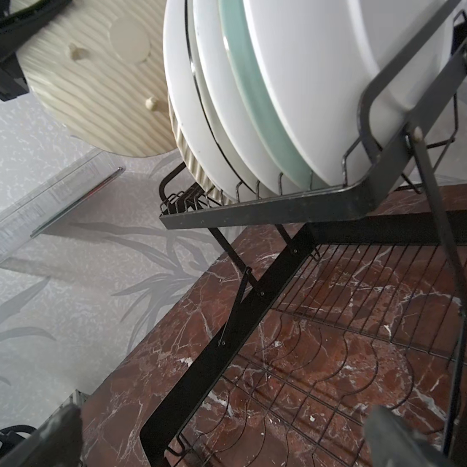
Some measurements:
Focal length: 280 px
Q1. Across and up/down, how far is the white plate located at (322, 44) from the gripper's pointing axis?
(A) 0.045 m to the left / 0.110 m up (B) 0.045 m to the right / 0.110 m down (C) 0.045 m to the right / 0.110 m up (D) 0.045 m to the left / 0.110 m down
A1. C

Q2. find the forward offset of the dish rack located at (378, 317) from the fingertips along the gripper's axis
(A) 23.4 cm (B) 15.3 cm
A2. A

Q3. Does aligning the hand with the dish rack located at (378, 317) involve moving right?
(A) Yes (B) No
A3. A

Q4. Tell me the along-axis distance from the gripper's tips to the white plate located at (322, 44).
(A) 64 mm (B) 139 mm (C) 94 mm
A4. C

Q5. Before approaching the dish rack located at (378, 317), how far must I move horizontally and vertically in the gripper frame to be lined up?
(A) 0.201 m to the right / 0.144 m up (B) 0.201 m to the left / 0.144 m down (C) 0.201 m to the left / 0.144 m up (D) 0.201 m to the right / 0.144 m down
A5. D

